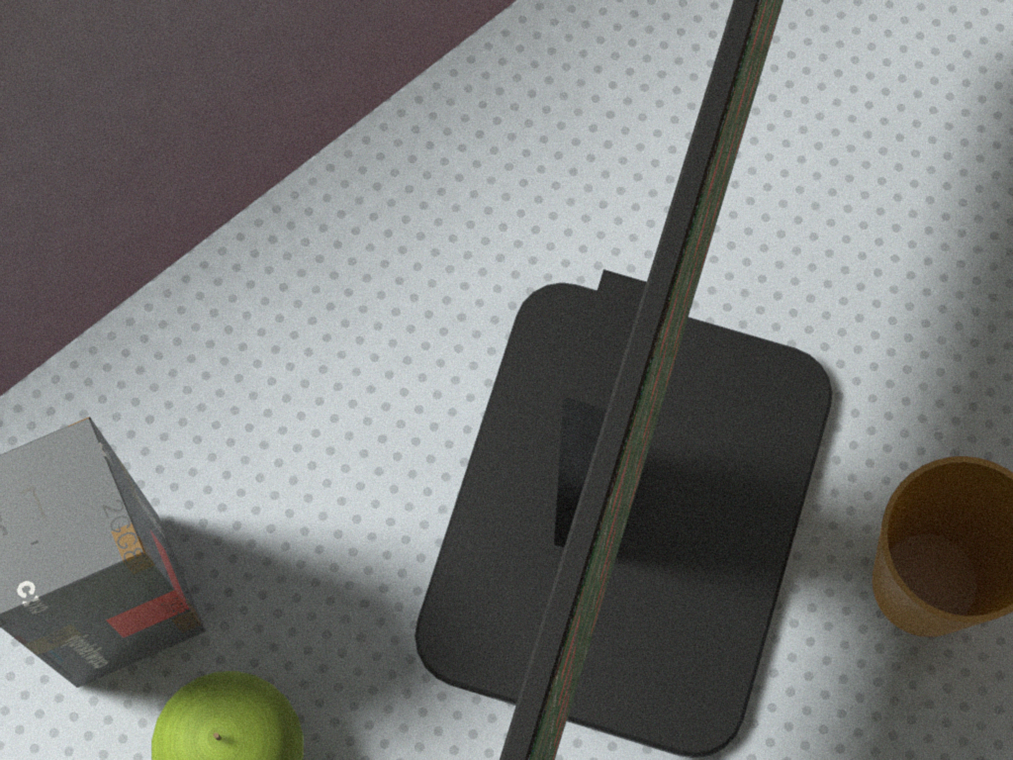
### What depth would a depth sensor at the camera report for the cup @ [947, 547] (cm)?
112.7 cm

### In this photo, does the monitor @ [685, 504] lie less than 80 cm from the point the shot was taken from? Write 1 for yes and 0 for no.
0

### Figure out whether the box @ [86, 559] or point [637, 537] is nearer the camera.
The box @ [86, 559]

